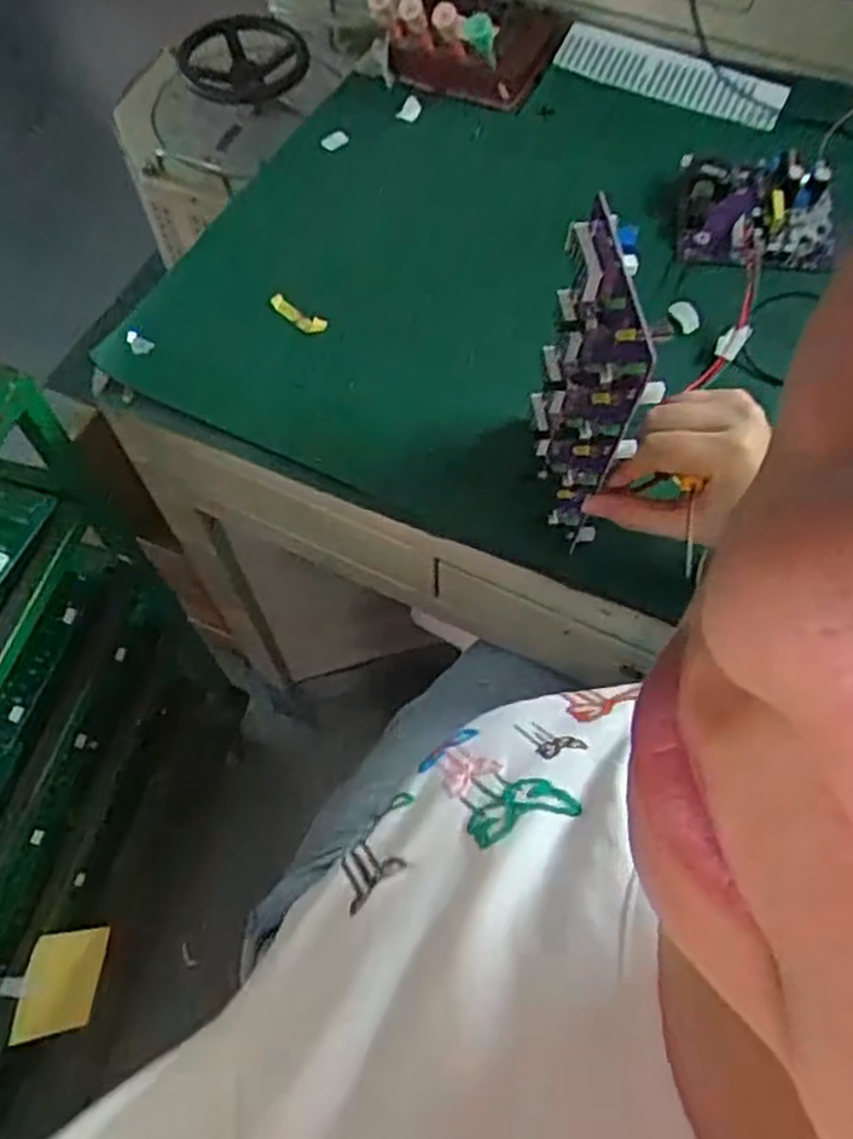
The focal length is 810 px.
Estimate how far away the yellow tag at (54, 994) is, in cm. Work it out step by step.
Endpoints: (108, 927), (7, 1044)
True size ≈ 15.6 cm
Size in the image = √((108 − 7)² + (1044 − 927)²) = 155 px
Distance = focal length × true size / size in the image = 810 × 15.6 / 155 = 81.5 cm
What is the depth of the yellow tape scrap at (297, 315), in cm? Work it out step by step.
Endpoints: (268, 300), (325, 332)
True size ≈ 5.0 cm
Size in the image = √((325 − 268)² + (332 − 300)²) = 65 px
Distance = focal length × true size / size in the image = 810 × 5.0 / 65 = 62.3 cm
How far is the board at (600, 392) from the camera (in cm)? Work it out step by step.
Endpoints: (616, 219), (548, 523)
True size ≈ 17.8 cm
Size in the image = √((616 − 548)² + (523 − 219)²) = 312 px
Distance = focal length × true size / size in the image = 810 × 17.8 / 312 = 46.2 cm
